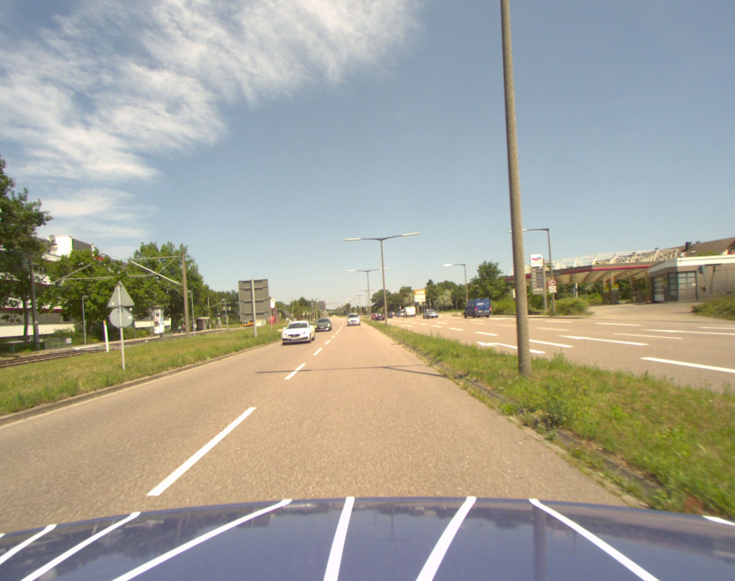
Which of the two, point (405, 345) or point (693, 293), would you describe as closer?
point (405, 345)

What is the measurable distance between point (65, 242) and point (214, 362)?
5512 cm

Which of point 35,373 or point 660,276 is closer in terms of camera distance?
point 35,373

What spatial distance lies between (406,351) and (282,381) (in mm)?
6891

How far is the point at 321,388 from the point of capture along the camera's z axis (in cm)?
822

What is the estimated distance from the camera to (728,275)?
124 ft

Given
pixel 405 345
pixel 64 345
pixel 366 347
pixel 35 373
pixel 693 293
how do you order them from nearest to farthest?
pixel 35 373 < pixel 405 345 < pixel 366 347 < pixel 64 345 < pixel 693 293

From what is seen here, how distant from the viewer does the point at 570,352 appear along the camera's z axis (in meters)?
12.0

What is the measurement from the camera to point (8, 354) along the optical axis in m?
23.6

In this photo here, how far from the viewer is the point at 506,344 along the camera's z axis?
51.9 feet

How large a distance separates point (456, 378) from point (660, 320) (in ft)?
73.3

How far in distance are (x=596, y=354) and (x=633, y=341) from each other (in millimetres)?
3929

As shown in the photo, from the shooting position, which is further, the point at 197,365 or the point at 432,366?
the point at 197,365

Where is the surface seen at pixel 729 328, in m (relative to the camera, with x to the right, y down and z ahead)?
(16.26, 1.75, 16.85)

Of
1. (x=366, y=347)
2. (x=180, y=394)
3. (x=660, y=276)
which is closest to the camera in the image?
(x=180, y=394)

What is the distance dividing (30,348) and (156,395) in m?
29.5

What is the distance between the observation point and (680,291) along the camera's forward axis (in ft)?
124

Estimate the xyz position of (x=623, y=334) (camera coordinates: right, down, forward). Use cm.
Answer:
(1126, 200, 1622)

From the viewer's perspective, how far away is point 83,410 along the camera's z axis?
6.93 m

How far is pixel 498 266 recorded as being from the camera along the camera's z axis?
2590 inches

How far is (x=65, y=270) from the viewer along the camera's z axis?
29.9m

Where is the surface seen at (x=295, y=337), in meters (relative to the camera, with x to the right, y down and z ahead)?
(-4.46, 2.91, 21.76)

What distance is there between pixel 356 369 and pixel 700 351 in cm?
991
